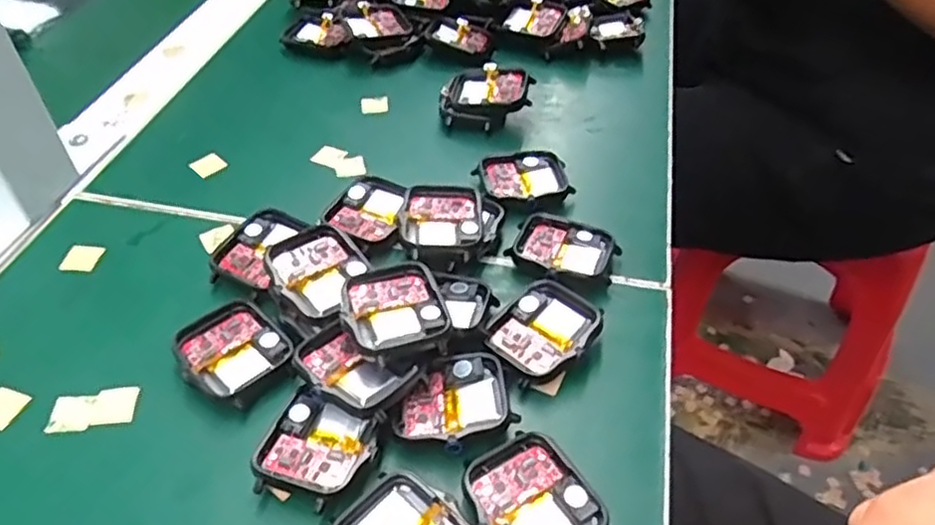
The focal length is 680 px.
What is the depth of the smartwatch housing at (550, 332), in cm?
27.5
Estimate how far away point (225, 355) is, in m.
0.267
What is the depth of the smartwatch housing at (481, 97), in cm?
39.4
